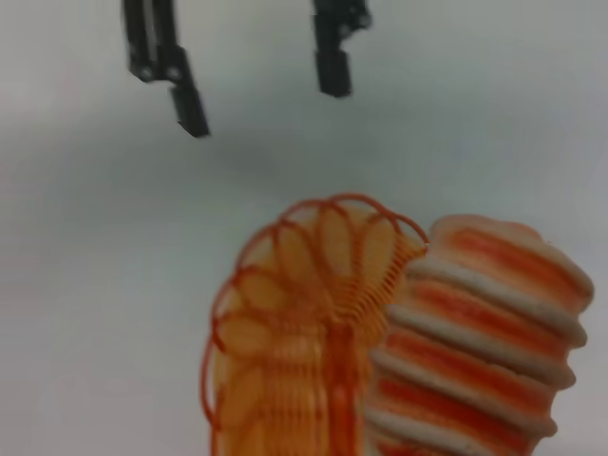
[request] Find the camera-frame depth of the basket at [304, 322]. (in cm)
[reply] 31.0 cm.
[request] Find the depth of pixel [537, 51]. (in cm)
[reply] 38.9 cm.
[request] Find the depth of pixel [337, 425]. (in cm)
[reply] 29.8 cm.
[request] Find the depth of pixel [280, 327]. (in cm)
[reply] 31.0 cm.
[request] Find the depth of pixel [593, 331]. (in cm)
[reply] 33.6 cm.
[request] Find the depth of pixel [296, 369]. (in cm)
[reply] 30.5 cm.
